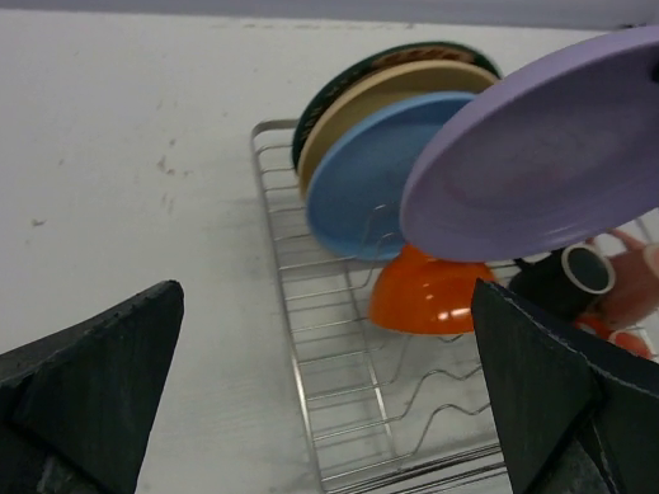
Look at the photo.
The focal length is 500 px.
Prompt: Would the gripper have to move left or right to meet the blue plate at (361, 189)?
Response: right

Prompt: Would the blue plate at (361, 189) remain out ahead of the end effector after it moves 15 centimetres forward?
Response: yes

